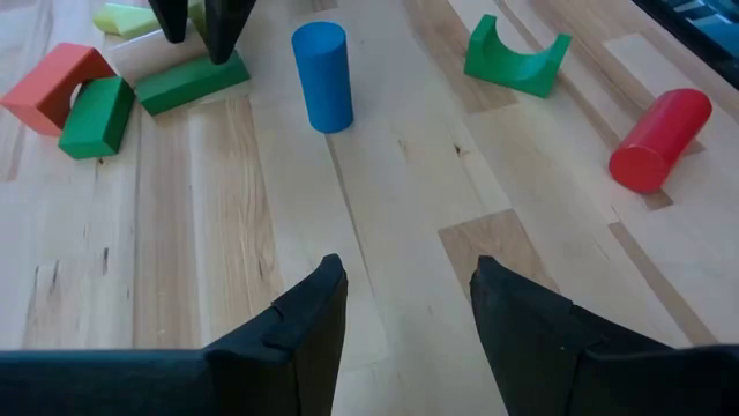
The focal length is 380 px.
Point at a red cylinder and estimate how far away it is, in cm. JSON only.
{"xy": [658, 139], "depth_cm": 19.8}
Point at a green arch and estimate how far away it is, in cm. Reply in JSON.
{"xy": [516, 56], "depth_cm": 26.2}
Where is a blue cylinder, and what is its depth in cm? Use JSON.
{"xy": [321, 74], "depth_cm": 20.5}
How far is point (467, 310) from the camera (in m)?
0.183
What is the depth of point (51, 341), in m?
0.184
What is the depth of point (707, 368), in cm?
3.8
